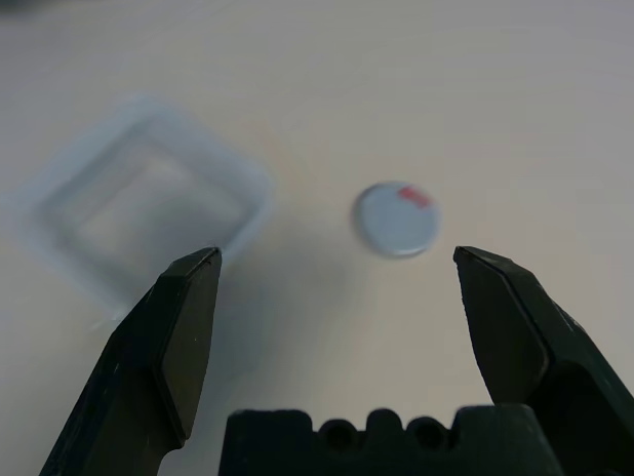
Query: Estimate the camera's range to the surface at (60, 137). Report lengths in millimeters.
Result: 275 mm
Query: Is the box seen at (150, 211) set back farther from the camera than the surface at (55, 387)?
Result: yes
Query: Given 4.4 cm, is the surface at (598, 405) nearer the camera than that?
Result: no
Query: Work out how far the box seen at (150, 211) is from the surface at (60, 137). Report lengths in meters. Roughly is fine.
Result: 0.09 m
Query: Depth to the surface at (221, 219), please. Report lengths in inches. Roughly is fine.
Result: 10 in
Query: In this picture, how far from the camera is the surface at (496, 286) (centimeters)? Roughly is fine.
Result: 10 cm
